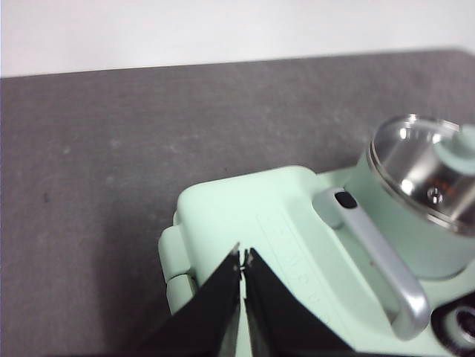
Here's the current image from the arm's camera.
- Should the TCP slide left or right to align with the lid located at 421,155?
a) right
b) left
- a
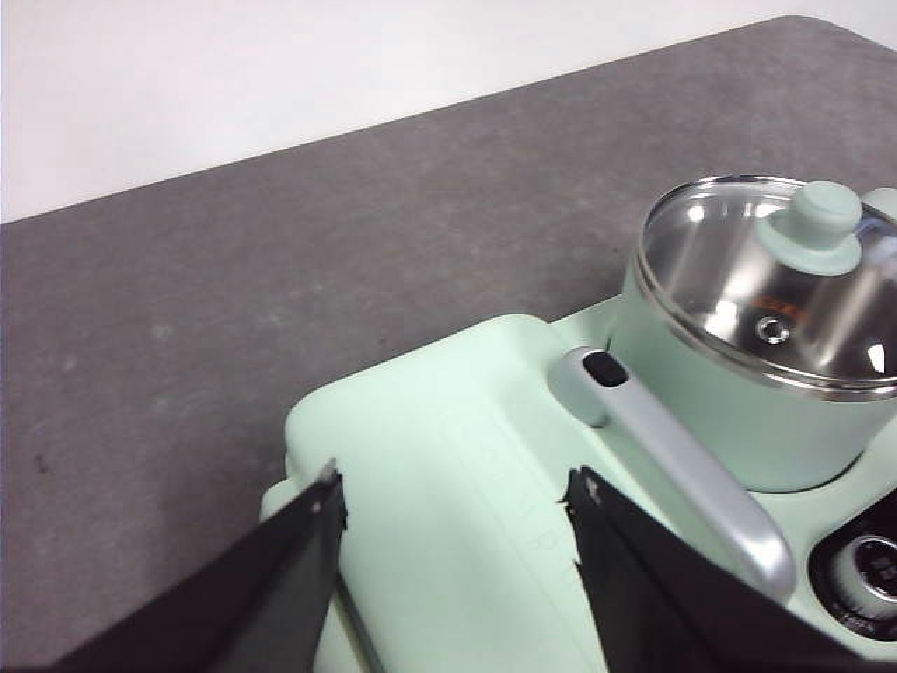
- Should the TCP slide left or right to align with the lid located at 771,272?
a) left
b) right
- b
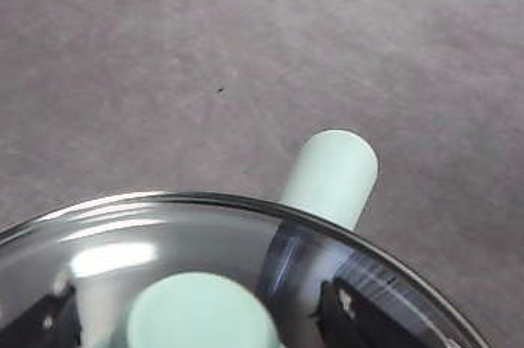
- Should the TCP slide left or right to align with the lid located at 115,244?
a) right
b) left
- b
